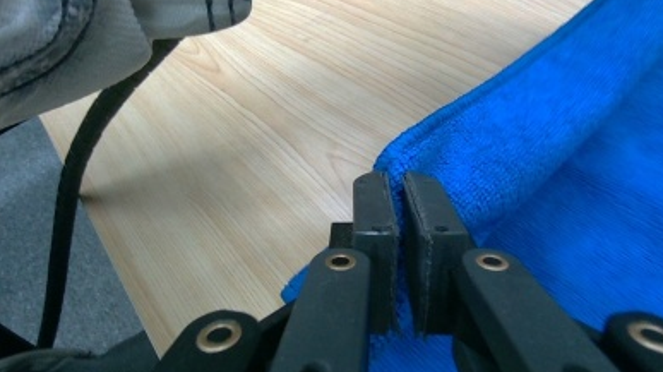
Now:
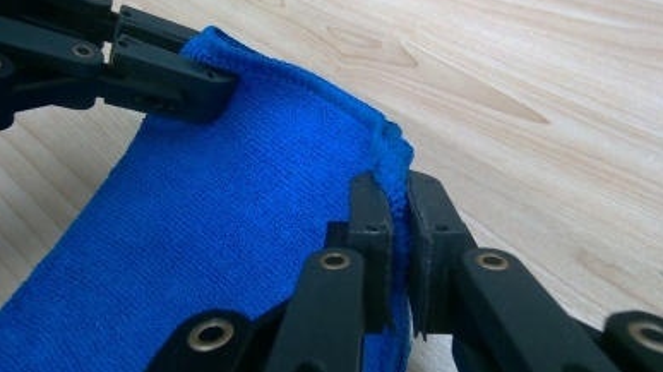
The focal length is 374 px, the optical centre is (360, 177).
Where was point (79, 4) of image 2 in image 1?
out of view
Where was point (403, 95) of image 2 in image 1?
out of view
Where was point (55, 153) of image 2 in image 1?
[478, 55]
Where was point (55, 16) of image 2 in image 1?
out of view
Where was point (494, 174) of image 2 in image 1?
out of view
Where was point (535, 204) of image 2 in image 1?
out of view
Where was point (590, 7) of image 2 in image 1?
out of view
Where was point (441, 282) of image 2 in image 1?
on the gripper
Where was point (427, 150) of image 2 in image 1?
out of view
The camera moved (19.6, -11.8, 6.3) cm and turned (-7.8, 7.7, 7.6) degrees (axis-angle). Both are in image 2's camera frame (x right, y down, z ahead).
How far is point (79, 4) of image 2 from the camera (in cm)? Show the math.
In image 1: out of view, so can't triangulate
Depth by eye: about 12.1 cm
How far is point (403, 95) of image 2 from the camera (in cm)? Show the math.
In image 1: out of view, so can't triangulate
Depth by eye: about 19.1 cm
